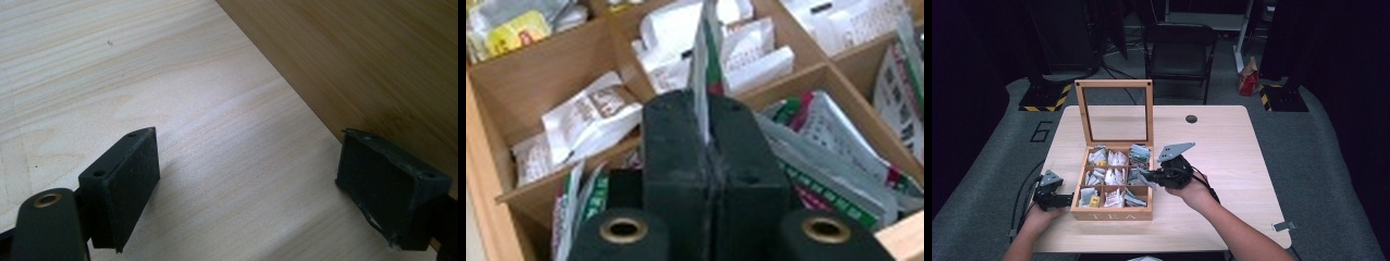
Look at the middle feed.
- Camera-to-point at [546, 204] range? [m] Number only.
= 0.220
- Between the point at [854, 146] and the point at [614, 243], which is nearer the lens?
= point at [614, 243]
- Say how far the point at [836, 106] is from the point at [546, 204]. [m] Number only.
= 0.118
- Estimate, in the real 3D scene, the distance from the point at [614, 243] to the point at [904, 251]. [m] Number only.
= 0.147
